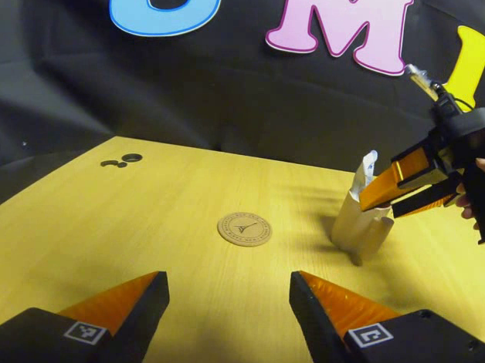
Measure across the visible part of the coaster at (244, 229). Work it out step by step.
Physical span ≈ 9.1 cm
Opposite edges: (217, 229), (272, 229)
Span in the image = 272 − 217 = 55 px
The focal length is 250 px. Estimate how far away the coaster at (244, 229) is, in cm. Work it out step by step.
Depth = focal length × physical span / span in the image = 250 × 9.1 / 55 = 41.4 cm
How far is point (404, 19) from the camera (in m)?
0.391
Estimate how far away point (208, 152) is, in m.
0.665
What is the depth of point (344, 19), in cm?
42.2
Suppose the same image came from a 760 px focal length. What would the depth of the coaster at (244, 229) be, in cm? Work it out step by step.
Depth = focal length × physical span / span in the image = 760 × 9.1 / 55 = 125.7 cm
